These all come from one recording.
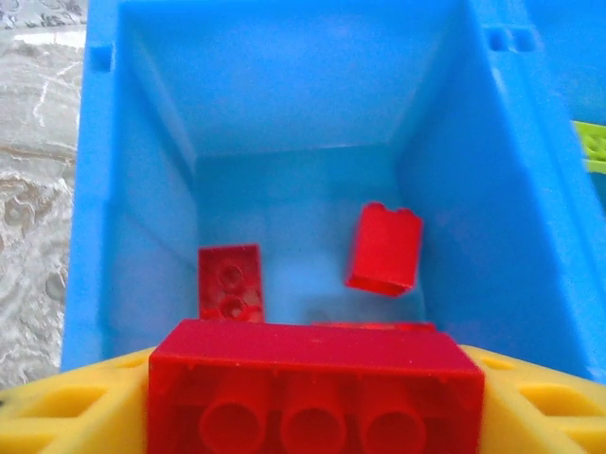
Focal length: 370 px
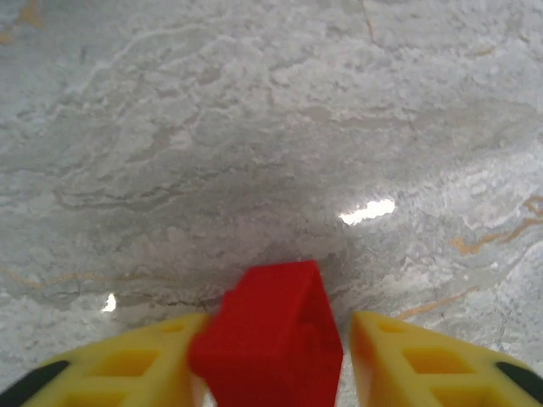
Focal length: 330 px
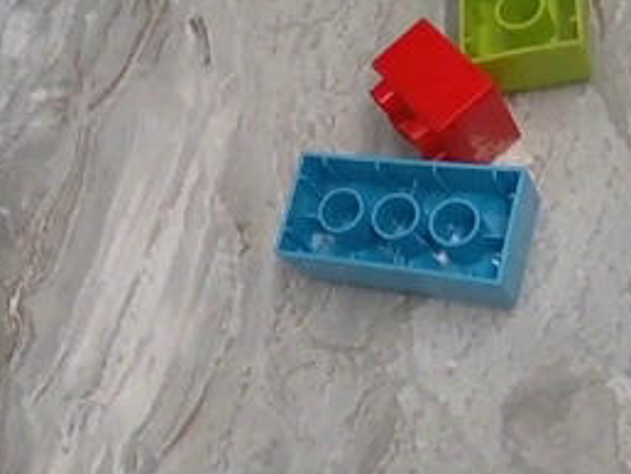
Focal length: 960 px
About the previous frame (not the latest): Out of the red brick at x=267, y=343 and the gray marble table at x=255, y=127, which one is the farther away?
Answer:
the gray marble table
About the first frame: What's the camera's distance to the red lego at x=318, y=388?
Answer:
65 millimeters
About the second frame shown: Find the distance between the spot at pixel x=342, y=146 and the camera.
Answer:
87 millimeters
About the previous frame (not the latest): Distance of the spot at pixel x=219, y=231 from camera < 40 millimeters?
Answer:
nope
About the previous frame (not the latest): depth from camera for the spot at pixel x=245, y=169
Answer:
84 millimeters
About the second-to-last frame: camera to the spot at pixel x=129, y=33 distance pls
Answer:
72 millimeters
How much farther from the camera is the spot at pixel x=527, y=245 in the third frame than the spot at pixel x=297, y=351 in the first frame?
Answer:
193 millimeters
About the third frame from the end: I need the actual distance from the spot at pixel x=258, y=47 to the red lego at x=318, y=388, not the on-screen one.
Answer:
140 millimeters
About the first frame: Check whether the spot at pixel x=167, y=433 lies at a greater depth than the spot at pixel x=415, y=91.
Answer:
nope
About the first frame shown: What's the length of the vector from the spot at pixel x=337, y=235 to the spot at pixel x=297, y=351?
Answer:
155 millimeters
